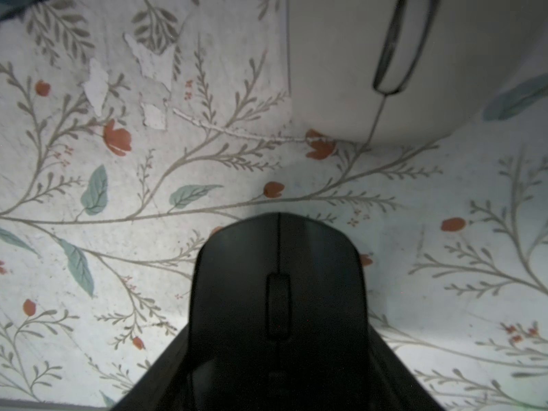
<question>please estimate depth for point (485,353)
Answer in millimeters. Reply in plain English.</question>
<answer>Along the camera's viewing axis, point (485,353) is 105 mm out.</answer>
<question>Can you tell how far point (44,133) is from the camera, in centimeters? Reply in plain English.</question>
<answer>The range from the camera to point (44,133) is 9.8 cm.</answer>
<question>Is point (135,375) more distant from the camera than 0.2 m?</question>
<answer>No</answer>
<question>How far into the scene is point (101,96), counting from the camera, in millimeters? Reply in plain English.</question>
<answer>In this image, the depth of point (101,96) is roughly 91 mm.</answer>
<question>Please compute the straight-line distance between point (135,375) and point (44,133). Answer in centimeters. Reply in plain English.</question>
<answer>The 3D distance between point (135,375) and point (44,133) comes to 12.7 cm.</answer>
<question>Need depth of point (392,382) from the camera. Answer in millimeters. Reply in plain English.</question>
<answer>From the lens, point (392,382) is about 65 mm away.</answer>
